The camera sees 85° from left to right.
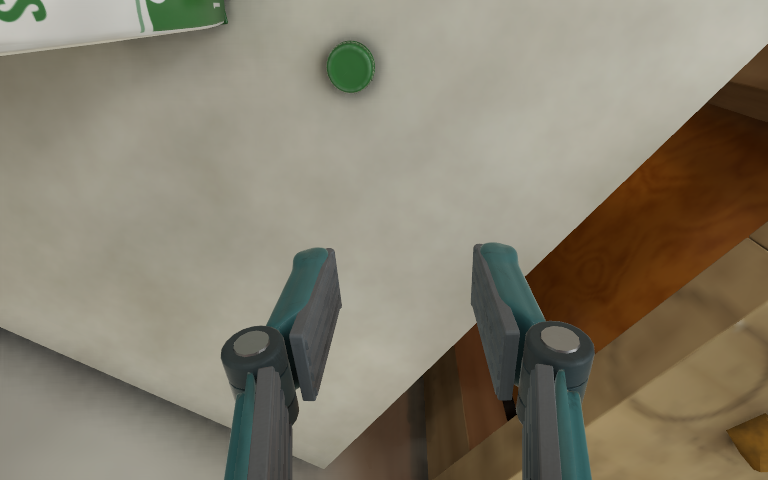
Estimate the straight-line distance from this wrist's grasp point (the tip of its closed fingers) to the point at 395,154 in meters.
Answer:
0.151

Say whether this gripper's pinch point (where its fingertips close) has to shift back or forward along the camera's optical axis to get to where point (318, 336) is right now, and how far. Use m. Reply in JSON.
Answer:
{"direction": "back", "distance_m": 0.018}

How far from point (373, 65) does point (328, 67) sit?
0.025m

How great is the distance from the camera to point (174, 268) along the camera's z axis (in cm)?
31.7

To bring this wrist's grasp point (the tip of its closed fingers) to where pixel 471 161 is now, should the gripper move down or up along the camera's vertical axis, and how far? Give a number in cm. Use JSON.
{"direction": "up", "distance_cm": 6.8}

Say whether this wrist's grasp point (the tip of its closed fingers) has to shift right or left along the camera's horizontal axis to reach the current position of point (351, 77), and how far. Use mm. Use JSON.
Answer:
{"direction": "left", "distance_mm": 25}

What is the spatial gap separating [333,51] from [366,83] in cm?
2.4

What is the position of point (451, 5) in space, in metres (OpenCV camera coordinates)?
(0.036, -0.125, 0.226)

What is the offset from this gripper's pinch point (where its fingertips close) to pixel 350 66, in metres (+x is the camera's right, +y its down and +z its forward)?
(-0.025, -0.114, 0.098)

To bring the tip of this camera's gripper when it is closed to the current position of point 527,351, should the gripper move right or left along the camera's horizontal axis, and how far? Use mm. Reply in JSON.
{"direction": "right", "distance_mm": 26}

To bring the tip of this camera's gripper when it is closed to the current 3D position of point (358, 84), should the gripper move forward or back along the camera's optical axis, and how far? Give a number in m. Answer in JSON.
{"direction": "forward", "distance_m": 0.102}

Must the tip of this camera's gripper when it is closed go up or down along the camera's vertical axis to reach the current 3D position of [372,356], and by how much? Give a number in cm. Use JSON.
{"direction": "down", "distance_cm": 7.8}

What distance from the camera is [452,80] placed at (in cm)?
24.4

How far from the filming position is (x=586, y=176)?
268 millimetres

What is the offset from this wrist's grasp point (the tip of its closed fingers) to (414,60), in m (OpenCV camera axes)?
(0.011, -0.121, 0.105)

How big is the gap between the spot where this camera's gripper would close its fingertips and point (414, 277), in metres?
0.177

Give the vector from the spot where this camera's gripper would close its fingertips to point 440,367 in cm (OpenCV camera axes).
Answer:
(6.8, 15.0, 42.4)

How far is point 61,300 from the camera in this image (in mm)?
337

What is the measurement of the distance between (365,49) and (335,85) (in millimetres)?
25

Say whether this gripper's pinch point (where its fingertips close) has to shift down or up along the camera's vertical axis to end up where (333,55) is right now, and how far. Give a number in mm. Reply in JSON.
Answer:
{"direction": "up", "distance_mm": 119}
